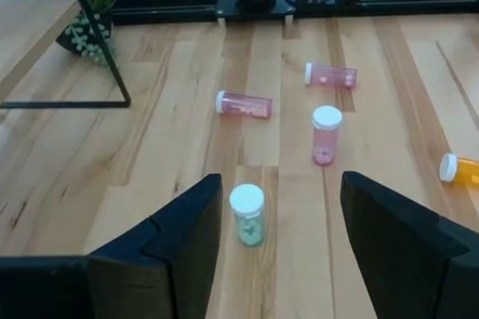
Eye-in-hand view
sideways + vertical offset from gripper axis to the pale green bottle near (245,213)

Left: 1.3 centimeters, down: 9.4 centimeters.

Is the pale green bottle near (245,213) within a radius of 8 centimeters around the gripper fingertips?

No.

